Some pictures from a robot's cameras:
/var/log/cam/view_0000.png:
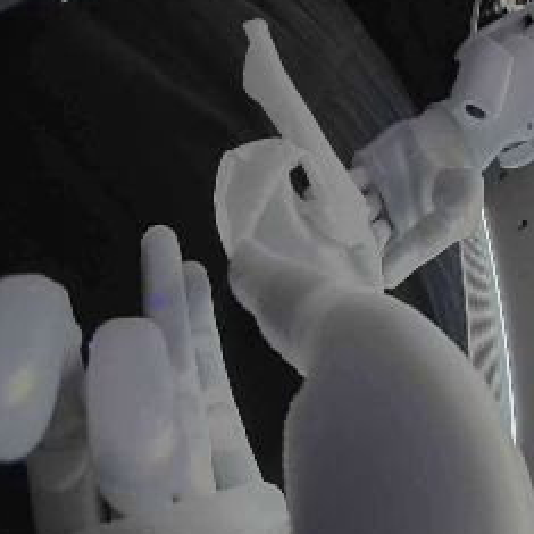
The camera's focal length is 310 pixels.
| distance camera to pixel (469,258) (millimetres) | 1789 |
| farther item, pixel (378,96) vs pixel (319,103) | pixel (378,96) |
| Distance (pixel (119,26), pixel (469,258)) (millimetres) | 2075 |
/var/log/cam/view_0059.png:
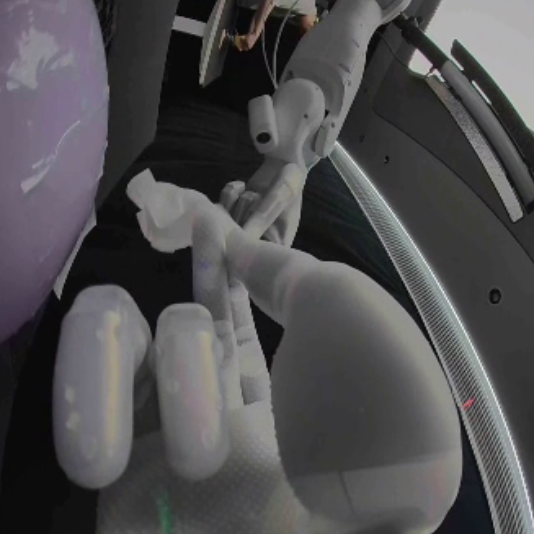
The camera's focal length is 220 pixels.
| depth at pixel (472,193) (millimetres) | 1013 |
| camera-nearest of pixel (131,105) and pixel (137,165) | pixel (131,105) |
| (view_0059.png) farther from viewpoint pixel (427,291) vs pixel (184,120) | pixel (184,120) |
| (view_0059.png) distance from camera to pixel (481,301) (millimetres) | 912 |
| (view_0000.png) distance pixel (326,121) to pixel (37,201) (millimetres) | 941 |
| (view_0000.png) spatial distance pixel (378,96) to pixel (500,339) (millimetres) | 1280 |
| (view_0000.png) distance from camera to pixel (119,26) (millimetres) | 623 |
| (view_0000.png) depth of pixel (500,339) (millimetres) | 1345 |
